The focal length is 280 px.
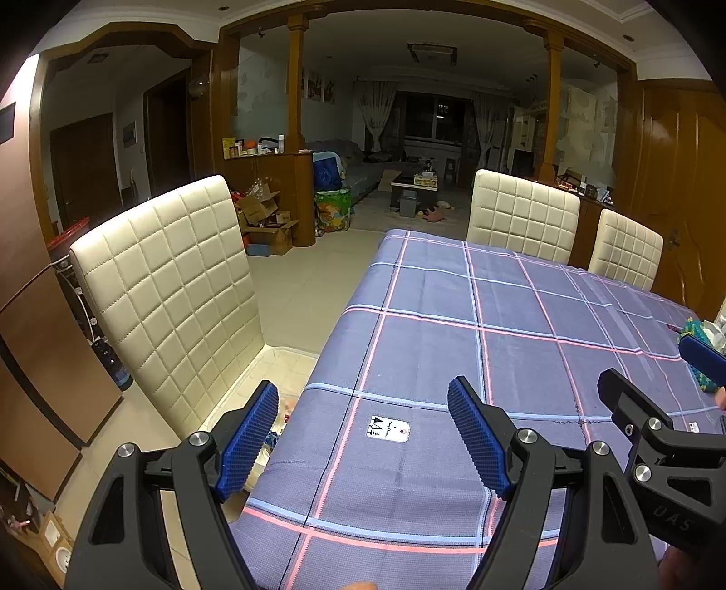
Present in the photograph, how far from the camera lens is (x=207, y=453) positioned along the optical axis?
0.215 feet

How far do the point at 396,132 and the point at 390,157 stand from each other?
23.55 inches

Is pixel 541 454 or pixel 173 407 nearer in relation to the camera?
pixel 541 454

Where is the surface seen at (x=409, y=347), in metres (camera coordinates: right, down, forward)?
(0.064, 0.054, 0.381)

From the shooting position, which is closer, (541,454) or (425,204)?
(541,454)

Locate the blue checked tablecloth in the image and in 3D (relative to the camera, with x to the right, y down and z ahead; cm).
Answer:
(498, 327), at (22.4, 3.2, 42.2)

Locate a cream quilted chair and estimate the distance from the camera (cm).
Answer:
(172, 290), 44.9 cm

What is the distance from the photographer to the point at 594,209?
4.874ft

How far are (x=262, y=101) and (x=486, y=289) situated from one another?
269.2 cm

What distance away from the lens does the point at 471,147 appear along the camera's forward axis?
4.878m

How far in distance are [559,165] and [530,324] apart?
8.108 feet

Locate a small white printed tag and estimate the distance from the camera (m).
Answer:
(390, 429), 0.276 m

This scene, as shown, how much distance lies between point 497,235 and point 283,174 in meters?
1.948

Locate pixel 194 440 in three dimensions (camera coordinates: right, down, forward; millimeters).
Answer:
(-52, 41, 67)

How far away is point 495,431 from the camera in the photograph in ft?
0.251

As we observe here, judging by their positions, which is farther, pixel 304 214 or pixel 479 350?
pixel 304 214

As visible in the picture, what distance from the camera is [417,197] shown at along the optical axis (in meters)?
3.246

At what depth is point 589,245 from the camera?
159.5 cm

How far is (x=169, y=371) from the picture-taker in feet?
1.474

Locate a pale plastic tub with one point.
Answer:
[290,368]

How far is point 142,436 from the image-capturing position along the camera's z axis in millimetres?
877
